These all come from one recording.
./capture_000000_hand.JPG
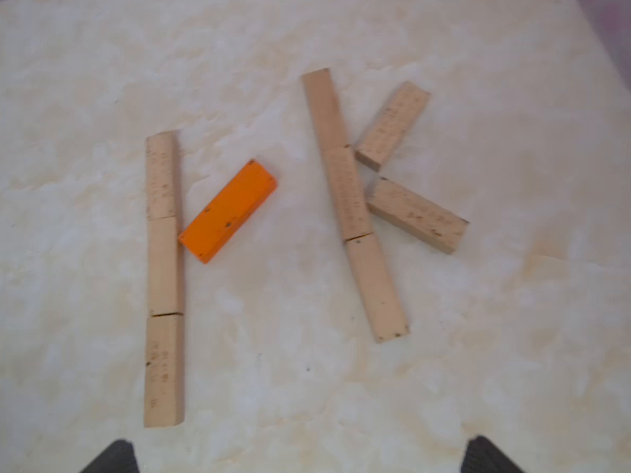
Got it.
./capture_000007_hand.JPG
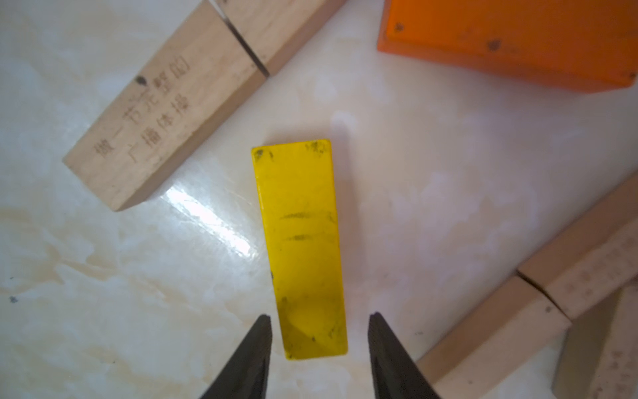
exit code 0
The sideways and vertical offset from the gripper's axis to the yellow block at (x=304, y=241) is 5 mm left and 36 mm up.
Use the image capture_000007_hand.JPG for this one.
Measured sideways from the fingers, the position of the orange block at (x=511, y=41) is 64 mm right.
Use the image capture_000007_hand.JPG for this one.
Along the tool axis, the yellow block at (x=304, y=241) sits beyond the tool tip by 8 mm.
